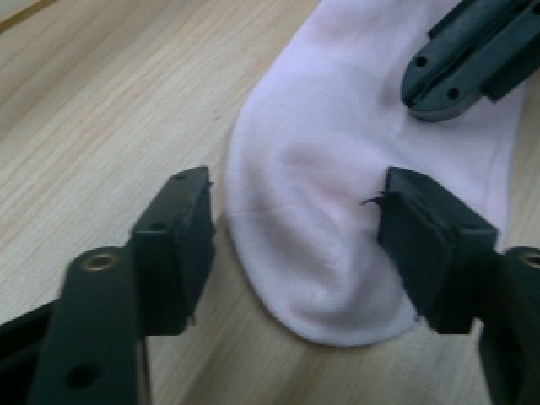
> From this vantage point, how far off is pixel (486, 63) in mm?
Approximately 101 mm.
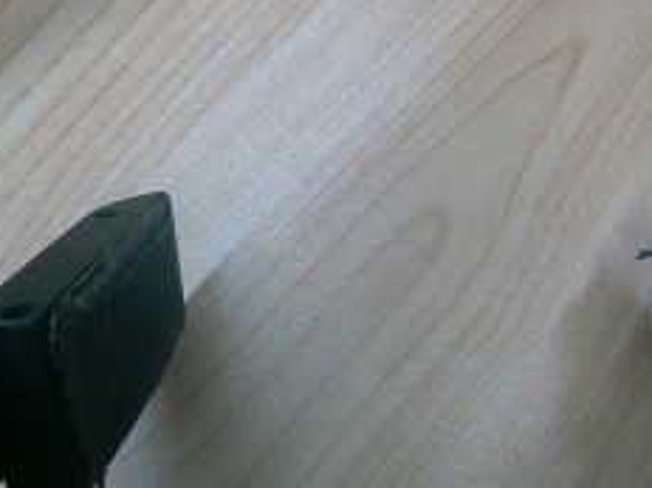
> From this vantage point, how far off is pixel (1, 404) in mm?
Approximately 65 mm.
